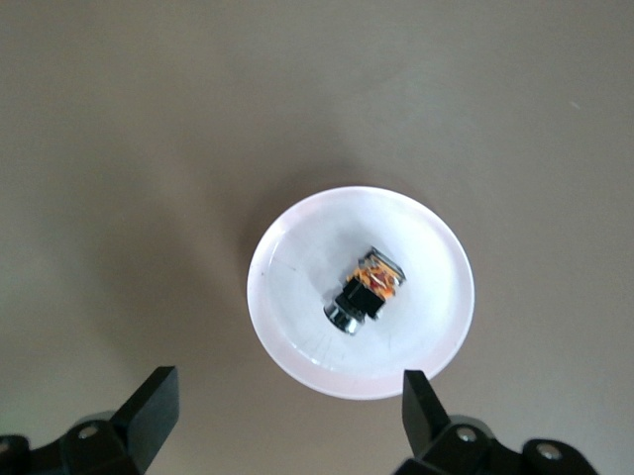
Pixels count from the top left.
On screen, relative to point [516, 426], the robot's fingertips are higher.
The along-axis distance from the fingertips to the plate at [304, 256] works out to 17.0cm.
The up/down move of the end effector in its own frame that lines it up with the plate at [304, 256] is 2.5cm up.
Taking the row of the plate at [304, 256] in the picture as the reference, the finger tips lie below it.
